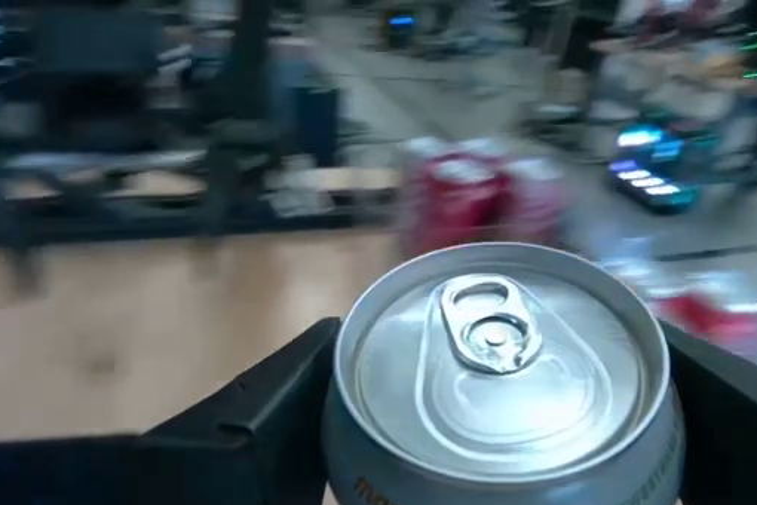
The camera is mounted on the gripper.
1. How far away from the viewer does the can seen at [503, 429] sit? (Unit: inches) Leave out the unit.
2.9
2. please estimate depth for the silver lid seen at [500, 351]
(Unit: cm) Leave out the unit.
8.5
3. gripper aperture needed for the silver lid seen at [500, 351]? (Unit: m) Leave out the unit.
0.056
